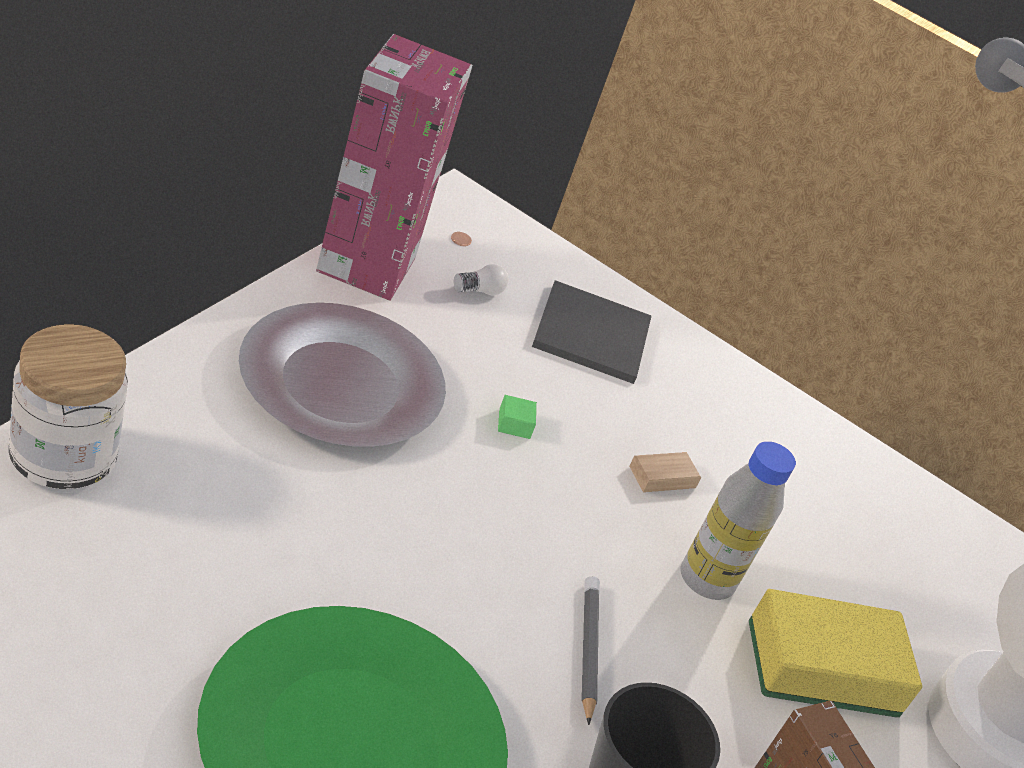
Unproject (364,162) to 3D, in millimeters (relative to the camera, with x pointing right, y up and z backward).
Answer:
(-117, 176, -1158)

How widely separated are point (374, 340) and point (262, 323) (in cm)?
9.1

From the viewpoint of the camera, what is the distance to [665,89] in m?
1.619

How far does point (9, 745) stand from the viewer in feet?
2.754

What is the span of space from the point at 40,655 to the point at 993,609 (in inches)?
28.44

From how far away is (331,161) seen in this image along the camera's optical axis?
9.103ft

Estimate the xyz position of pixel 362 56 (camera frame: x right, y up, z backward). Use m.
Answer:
(-0.317, 0.694, -3.093)

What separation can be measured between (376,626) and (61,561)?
0.208 metres

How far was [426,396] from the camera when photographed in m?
1.140

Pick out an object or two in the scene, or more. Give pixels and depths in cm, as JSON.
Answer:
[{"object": "pencil", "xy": [590, 646], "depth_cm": 100.1}, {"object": "box", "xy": [392, 165], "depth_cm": 115.3}]

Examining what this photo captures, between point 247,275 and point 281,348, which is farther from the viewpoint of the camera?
point 247,275

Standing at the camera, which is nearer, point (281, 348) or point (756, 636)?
point (756, 636)

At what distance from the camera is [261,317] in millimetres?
1173

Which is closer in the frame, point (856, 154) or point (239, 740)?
point (239, 740)

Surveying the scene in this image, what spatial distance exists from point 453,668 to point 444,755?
6.2 cm

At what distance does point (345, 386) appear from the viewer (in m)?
1.135

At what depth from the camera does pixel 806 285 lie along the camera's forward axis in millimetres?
1629

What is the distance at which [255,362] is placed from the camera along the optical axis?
1114 mm
